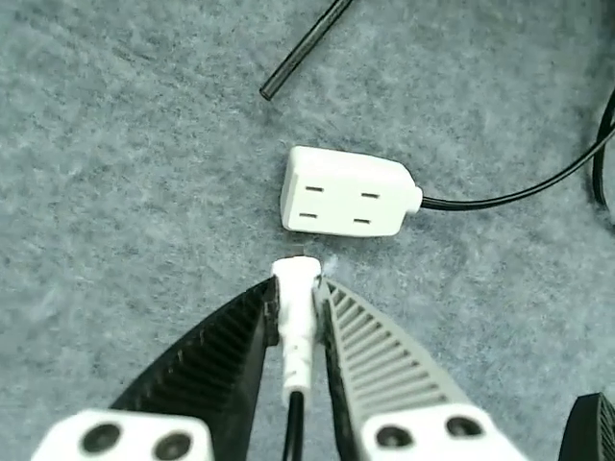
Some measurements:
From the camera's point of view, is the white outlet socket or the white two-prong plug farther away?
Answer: Looks like the white outlet socket.
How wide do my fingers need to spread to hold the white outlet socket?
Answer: Just about 3.3 cm.
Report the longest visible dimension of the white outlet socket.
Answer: I'd say 5.7 cm.
